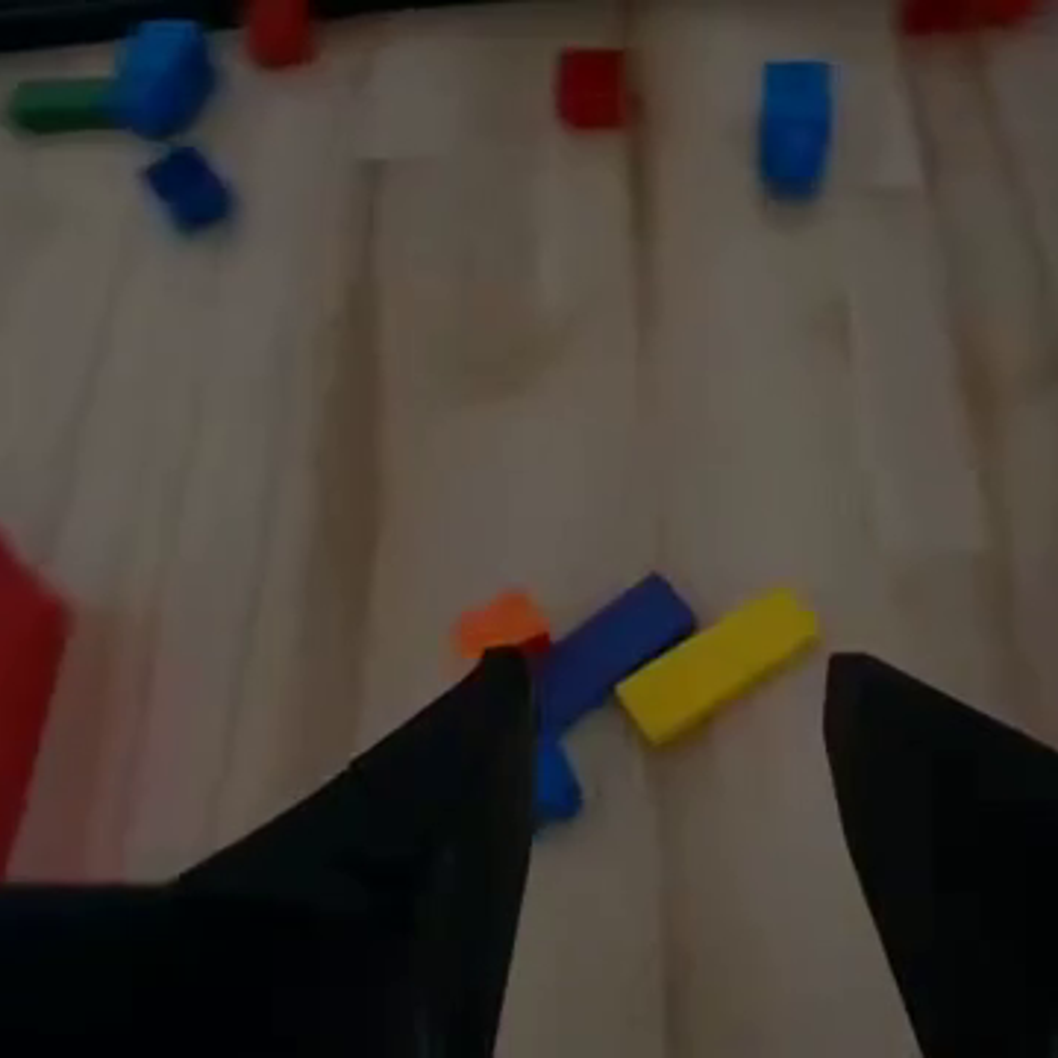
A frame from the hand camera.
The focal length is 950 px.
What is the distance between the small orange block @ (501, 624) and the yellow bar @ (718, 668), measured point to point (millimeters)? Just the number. 79
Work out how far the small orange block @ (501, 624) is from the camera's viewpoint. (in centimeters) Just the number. 33.9
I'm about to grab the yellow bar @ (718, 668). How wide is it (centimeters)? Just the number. 2.6
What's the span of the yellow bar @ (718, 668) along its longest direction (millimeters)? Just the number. 76
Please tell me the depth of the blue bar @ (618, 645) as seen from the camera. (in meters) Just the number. 0.349
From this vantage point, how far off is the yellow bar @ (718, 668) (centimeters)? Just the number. 34.1
